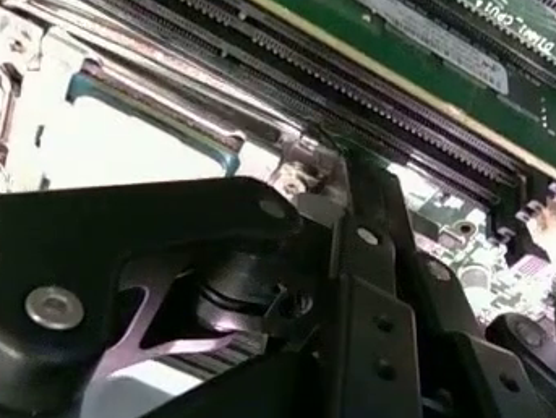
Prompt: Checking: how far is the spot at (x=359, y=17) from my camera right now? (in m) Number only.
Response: 0.106

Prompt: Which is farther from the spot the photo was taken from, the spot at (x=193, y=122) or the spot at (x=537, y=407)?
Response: spot at (x=193, y=122)

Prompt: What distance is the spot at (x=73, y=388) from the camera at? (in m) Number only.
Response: 0.076

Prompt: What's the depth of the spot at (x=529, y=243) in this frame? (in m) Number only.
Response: 0.140

